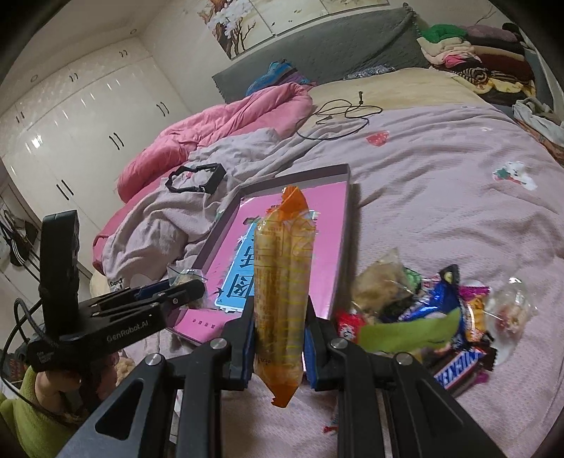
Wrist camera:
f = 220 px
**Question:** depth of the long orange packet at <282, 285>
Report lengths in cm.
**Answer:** 9.3 centimeters

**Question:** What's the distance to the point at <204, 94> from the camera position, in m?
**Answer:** 2.133 meters

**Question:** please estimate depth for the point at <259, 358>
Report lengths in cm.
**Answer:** 9.5 centimeters

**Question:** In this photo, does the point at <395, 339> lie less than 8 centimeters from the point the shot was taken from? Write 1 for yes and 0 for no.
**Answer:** 0

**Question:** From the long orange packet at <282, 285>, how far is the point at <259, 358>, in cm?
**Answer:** 3.9 centimeters

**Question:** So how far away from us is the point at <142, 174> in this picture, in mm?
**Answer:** 705 millimeters

